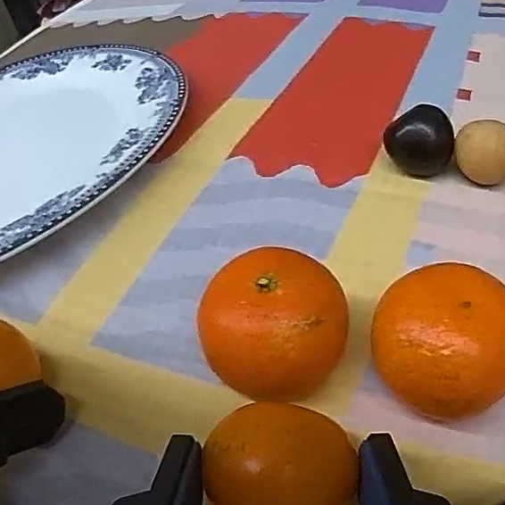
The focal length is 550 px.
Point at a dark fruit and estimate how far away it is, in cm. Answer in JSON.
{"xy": [417, 140], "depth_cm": 19.8}
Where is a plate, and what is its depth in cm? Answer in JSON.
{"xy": [15, 153], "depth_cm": 25.8}
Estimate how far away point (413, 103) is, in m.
0.248
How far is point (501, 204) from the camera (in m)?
0.194
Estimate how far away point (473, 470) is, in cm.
13.1
